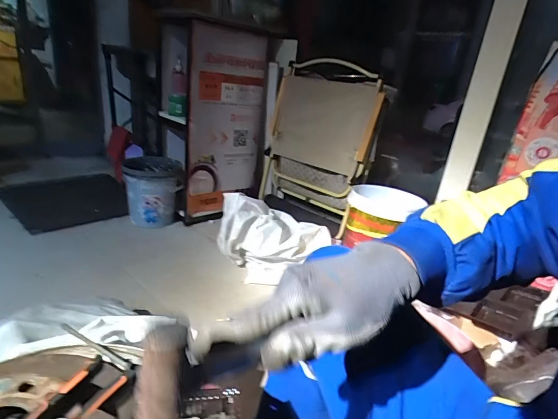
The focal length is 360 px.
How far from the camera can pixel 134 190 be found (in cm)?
155.2

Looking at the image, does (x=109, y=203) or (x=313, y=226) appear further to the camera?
(x=109, y=203)

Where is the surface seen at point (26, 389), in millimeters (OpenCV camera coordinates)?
(-275, 196, 390)

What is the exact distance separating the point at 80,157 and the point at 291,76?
161.5 cm

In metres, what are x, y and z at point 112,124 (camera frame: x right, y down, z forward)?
(-0.885, -0.448, 1.901)

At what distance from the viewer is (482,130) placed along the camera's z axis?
1049 millimetres

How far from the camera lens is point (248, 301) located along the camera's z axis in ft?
4.023

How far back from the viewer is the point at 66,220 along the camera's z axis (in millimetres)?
1558

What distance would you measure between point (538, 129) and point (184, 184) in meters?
1.313

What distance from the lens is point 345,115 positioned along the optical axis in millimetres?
1374

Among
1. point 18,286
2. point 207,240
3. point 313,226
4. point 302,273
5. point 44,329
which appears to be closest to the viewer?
point 302,273

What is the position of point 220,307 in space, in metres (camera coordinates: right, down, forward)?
(-0.191, 0.320, 1.169)

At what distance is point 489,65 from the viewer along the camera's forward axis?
938mm

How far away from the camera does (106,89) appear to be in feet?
6.197

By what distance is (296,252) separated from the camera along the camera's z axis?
130.3 centimetres

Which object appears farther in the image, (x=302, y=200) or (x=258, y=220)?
(x=302, y=200)

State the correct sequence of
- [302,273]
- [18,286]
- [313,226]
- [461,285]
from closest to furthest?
[302,273], [461,285], [18,286], [313,226]

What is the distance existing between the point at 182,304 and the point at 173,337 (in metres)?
1.016

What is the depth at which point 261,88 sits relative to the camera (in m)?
1.532

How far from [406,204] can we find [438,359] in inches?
46.98

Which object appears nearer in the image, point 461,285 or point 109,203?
point 461,285

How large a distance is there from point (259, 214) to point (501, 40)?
0.875 meters

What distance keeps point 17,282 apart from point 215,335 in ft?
3.862
